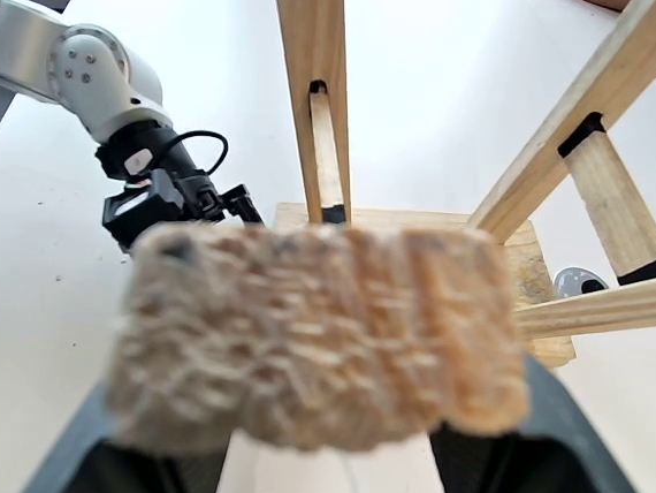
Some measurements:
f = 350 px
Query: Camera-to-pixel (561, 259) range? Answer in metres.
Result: 0.335 m.
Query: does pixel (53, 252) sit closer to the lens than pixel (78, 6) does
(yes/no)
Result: Yes.
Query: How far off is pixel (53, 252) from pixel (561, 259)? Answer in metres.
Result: 0.448 m.
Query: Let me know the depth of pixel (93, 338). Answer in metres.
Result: 0.250 m.
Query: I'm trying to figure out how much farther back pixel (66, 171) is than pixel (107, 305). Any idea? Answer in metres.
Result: 0.063 m.
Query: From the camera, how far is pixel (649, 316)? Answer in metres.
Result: 0.122 m.
